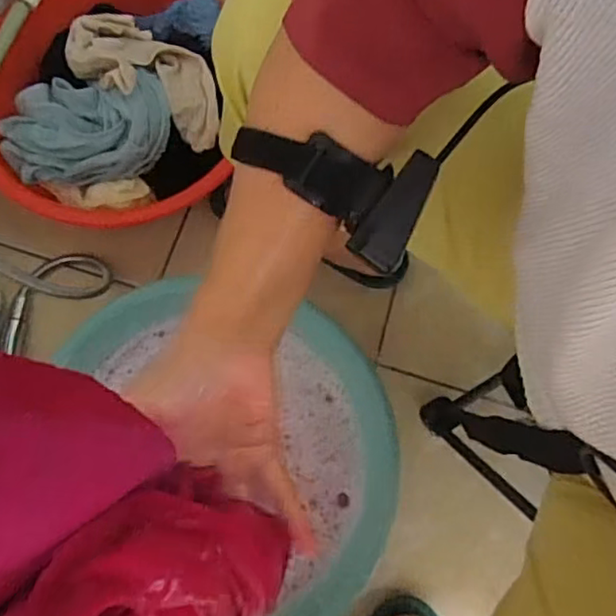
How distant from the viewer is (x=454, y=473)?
0.807m

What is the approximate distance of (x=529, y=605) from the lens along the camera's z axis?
0.409m

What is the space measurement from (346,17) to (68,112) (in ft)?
1.704

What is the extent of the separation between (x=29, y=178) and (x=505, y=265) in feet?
1.803

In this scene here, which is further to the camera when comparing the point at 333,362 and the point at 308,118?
the point at 333,362

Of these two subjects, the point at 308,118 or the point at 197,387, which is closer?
the point at 308,118

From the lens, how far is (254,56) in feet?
1.292

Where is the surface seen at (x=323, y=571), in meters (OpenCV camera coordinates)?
(0.015, 0.273, 0.681)

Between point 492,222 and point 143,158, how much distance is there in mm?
412

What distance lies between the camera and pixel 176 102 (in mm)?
756

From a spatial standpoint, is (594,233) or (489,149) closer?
(594,233)

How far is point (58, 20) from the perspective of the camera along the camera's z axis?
2.585 feet

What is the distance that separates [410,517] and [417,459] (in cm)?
6.8

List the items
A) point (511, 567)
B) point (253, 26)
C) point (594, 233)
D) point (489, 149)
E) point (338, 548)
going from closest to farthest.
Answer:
point (594, 233)
point (253, 26)
point (489, 149)
point (338, 548)
point (511, 567)

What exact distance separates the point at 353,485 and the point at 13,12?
2.293ft

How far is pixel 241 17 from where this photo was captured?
0.405 metres

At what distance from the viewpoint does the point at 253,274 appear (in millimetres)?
349

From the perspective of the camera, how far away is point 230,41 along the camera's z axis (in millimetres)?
404

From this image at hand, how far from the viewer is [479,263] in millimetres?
520

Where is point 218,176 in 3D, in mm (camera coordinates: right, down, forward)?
(-106, -155, 720)

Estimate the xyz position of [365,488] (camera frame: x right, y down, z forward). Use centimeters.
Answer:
(6.3, 19.9, 71.9)

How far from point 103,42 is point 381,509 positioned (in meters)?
0.629

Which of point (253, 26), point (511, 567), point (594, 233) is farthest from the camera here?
point (511, 567)
